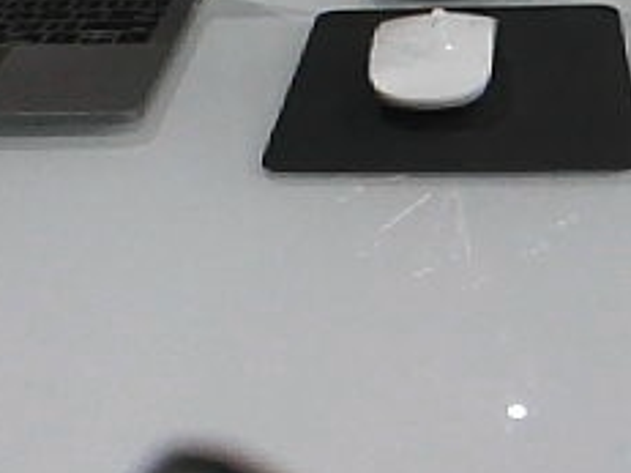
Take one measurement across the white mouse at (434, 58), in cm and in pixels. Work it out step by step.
True span ~ 5.6 cm
Opposite edges: (370, 58), (490, 58)
Apparent span = 490 - 370 = 120 px
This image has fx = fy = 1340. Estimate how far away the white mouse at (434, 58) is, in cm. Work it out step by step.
Distance from the camera = focal length * true span / apparent span = 1340 * 5.6 / 120 = 62.5 cm
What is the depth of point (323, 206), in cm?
54.9
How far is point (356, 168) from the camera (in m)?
0.575
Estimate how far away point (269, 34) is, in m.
0.728
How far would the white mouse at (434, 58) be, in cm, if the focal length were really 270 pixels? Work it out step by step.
Distance from the camera = focal length * true span / apparent span = 270 * 5.6 / 120 = 12.6 cm
